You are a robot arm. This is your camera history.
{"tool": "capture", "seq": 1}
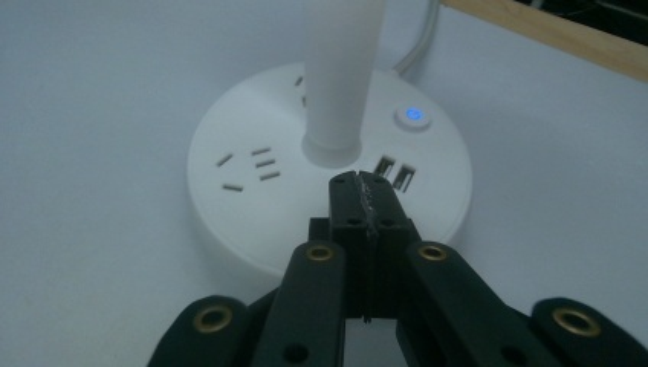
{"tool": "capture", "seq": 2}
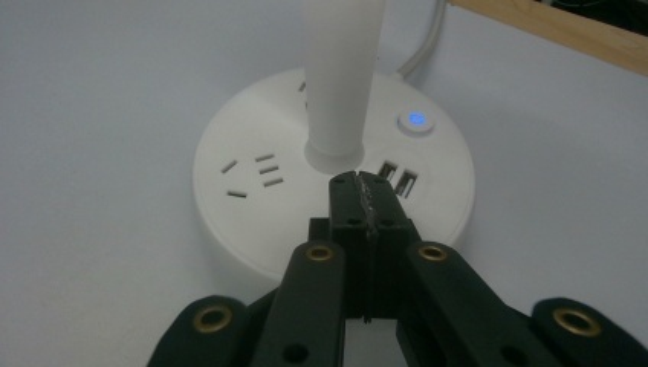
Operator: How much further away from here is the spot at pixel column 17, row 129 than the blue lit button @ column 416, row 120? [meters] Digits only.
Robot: 0.033
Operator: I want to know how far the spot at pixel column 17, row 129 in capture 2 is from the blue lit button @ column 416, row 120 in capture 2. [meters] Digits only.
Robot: 0.209
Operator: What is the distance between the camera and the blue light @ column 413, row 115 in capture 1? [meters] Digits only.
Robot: 0.145
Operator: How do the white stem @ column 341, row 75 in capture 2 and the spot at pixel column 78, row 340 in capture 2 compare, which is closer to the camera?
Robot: white stem @ column 341, row 75 in capture 2
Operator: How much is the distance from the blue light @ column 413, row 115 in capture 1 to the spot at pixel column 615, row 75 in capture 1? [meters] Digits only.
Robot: 0.186
